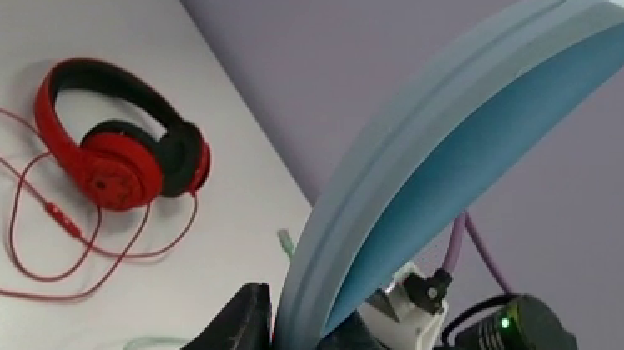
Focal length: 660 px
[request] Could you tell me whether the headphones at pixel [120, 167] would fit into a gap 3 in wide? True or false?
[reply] false
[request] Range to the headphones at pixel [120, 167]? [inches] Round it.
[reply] 24
